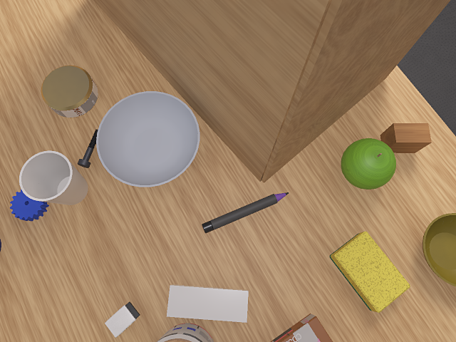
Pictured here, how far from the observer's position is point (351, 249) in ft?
1.635

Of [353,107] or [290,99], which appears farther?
[353,107]

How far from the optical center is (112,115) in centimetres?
54.7

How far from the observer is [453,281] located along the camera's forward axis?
0.492 meters

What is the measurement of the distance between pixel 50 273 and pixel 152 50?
14.93 inches

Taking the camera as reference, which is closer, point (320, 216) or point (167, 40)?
point (167, 40)

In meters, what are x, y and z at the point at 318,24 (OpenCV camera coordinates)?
(0.054, -0.087, 0.204)

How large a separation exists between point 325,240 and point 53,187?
1.426 ft

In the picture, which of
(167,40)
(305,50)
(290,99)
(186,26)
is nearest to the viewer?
(305,50)

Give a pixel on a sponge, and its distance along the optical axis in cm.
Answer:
(370, 271), 49.0 cm

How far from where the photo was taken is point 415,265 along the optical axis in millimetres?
521

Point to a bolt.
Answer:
[88, 152]

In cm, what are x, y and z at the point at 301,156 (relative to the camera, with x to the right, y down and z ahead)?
(12.2, -2.4, 57.0)

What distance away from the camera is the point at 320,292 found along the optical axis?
1.669 ft

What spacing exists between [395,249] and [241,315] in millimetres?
259

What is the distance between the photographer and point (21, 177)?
1.537ft

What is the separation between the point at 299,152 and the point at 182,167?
195mm

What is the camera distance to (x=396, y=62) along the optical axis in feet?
1.772

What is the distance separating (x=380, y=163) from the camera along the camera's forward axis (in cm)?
49.1
